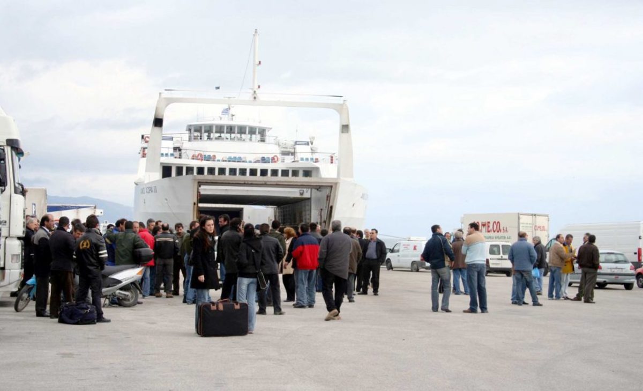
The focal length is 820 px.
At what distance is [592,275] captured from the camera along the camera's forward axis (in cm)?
1712

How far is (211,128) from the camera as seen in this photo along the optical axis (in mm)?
41156

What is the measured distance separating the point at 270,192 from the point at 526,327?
21.3 m

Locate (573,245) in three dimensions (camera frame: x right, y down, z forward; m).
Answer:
(10.91, 2.16, 35.38)

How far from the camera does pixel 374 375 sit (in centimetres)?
709

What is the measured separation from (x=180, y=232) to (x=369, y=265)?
4.25m

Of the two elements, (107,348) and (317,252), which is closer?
(107,348)

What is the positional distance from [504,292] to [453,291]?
6.23 feet

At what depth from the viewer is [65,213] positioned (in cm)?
4334

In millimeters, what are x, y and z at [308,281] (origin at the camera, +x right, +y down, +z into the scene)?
(-225, 1539, 14578)

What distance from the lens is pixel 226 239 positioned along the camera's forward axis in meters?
11.4

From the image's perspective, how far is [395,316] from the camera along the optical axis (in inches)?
510

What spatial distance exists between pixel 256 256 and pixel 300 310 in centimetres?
313

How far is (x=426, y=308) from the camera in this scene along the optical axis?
1496 cm

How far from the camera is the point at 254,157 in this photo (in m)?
37.1

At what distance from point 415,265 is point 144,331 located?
2631 cm

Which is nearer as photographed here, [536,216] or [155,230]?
[155,230]

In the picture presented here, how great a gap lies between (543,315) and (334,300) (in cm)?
359

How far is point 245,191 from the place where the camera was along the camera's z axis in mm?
32094

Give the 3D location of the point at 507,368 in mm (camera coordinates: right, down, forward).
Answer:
(1753, 1624, 7691)

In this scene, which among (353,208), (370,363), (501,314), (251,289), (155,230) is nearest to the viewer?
(370,363)

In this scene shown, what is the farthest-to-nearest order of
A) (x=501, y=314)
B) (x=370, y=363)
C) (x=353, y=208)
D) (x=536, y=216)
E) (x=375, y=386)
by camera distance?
(x=536, y=216) → (x=353, y=208) → (x=501, y=314) → (x=370, y=363) → (x=375, y=386)

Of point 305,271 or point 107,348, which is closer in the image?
point 107,348
